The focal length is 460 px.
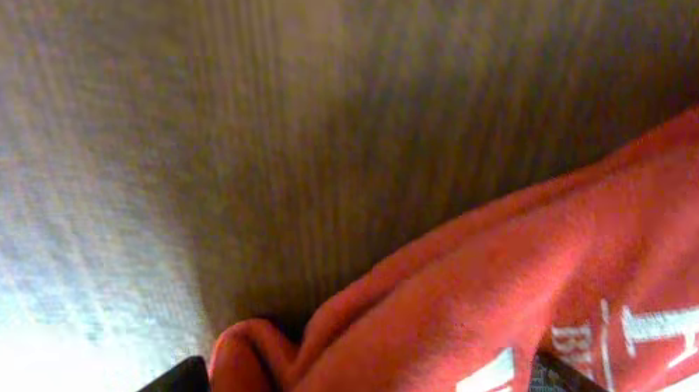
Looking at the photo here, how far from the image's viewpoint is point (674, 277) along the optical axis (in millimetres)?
93

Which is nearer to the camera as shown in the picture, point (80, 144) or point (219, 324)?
point (80, 144)

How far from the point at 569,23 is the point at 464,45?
2.4 cm

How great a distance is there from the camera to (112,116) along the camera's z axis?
7.8 cm

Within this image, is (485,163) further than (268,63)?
Yes

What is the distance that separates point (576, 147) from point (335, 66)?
0.06 meters

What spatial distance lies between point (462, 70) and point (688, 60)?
0.190 ft

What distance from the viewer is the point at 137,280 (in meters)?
0.09

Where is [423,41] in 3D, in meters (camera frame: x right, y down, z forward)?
(0.014, -0.029, 0.087)

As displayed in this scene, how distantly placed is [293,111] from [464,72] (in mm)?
35

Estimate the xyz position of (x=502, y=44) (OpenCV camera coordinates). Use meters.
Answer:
(0.031, -0.030, 0.091)

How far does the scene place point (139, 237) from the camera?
8.9cm

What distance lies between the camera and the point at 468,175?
4.05 inches

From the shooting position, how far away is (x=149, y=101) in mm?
79

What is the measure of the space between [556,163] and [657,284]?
35 mm

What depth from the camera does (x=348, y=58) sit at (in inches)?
3.33

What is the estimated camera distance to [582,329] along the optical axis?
0.10 metres

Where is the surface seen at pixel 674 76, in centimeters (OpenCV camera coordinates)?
(7.7, -2.8, 10.3)

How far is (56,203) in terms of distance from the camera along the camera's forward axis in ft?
0.27

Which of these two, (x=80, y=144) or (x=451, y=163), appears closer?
(x=80, y=144)

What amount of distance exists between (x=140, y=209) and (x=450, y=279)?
0.06m
